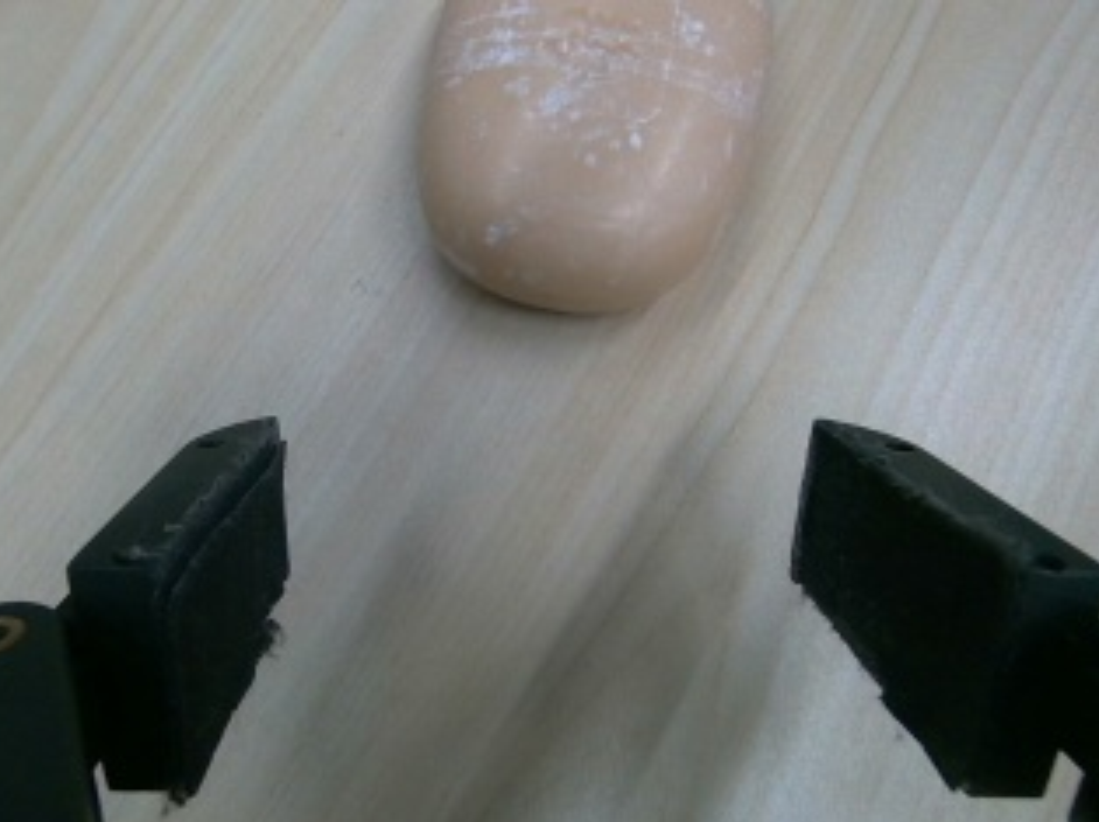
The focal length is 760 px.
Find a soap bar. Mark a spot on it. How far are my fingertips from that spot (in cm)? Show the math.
Where the fingertips would meet: at (541, 470), depth ≈ 11.4 cm
Soap bar: at (593, 148), depth ≈ 11.8 cm
Forward = object depth - fingertip depth = 11.8 - 11.4 = 0.4 cm
Right of the fingertips ≈ 0.9 cm
Down from the fingertips ≈ -5.0 cm
Total distance = √(forward² + right² + down²) = √(0.4² + 0.9² + (-5.0)²) = 5.1 cm
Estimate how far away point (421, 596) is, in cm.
13.0
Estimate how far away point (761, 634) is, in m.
0.13
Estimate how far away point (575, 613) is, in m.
0.13
